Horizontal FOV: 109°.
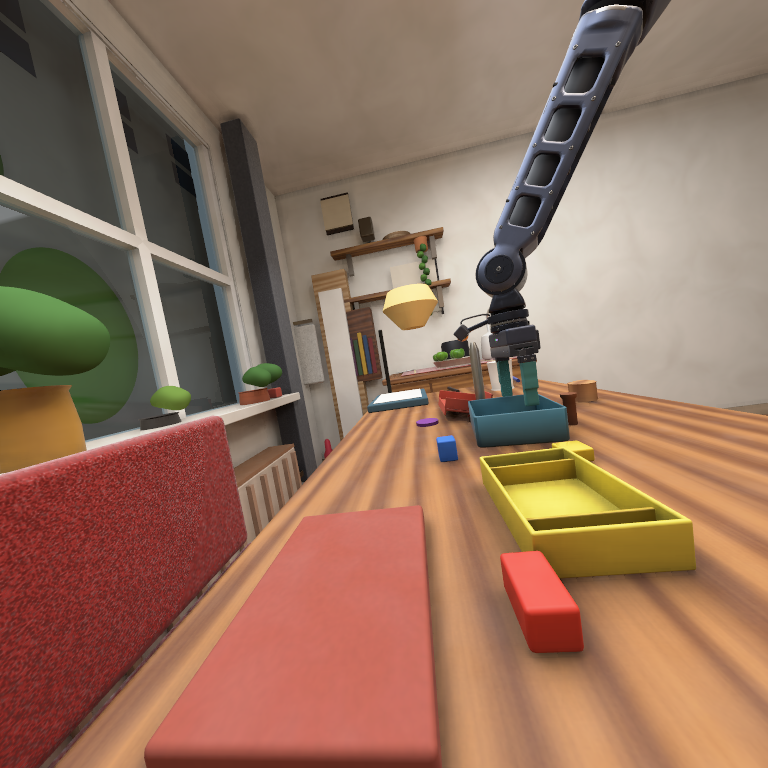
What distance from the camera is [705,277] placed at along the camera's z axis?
7.359ft

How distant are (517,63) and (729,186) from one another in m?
2.026

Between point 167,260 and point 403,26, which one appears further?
point 403,26

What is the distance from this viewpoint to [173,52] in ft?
4.505

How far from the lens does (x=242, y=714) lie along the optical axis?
4.91 inches

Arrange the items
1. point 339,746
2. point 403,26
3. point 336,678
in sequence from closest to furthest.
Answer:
point 339,746 < point 336,678 < point 403,26

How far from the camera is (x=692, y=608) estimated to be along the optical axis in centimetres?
15.5

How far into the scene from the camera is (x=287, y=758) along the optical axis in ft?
0.361

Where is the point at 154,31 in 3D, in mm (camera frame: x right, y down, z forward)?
(-1086, -1667, 1284)

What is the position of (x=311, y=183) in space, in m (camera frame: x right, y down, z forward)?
(-0.659, -1.824, 2.468)

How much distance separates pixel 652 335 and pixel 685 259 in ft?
2.136

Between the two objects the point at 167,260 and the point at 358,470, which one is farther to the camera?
the point at 167,260

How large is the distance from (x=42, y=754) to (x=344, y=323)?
7.556 ft

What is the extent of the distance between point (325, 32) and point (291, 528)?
2.255 meters

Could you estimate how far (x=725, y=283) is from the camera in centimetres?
223.2

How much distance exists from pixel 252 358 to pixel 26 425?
1.256m

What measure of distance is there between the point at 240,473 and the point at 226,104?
220.0 cm

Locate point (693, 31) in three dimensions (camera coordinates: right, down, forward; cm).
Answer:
(192.2, -218.9, 168.5)

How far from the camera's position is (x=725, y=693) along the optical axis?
11.9cm

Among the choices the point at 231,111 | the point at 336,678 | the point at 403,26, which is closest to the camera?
the point at 336,678

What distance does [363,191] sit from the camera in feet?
8.096

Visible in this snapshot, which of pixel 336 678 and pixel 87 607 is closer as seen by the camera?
pixel 336 678

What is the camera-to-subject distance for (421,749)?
0.344 ft
